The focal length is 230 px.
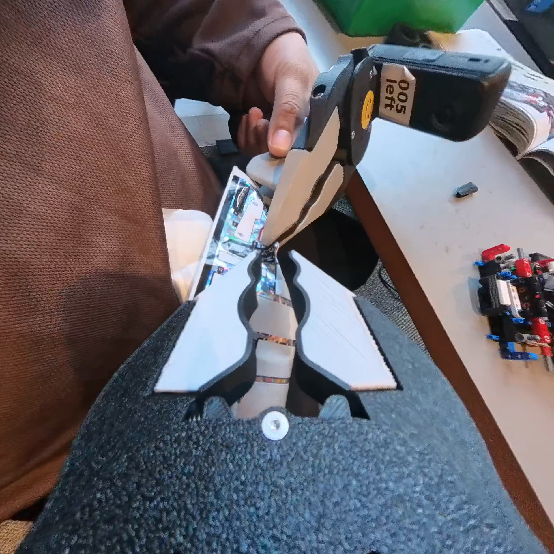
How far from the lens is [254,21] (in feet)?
0.584

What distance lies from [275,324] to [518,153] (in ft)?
1.541

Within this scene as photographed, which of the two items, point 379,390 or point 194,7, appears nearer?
point 379,390

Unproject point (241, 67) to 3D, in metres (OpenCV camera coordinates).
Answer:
(-0.028, -0.166, 0.184)

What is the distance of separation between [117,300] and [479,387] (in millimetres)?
298

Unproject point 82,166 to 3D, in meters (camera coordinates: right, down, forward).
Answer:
(-0.081, -0.046, 0.097)

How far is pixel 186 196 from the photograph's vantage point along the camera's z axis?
0.498 ft

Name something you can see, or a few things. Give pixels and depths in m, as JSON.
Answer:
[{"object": "holographic sticker sheet", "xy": [239, 221], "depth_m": 0.152}, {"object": "open instruction booklet", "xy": [527, 119], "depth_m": 0.328}, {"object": "white table", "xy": [434, 239], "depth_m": 0.259}, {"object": "part-built lego car", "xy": [518, 303], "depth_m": 0.233}, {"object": "green box", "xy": [404, 15], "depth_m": 0.342}]

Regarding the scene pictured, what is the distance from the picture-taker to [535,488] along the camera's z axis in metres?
0.199

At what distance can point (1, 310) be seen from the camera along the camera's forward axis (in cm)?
8.0

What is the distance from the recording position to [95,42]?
9.6 centimetres

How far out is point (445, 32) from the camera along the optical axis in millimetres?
405

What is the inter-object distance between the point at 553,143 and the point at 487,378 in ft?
1.222

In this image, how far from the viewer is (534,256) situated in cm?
28.1

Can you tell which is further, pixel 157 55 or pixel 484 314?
pixel 484 314

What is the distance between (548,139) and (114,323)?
60.3 cm

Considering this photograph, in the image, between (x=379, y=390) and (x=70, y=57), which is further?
(x=70, y=57)

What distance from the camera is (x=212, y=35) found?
0.184 m
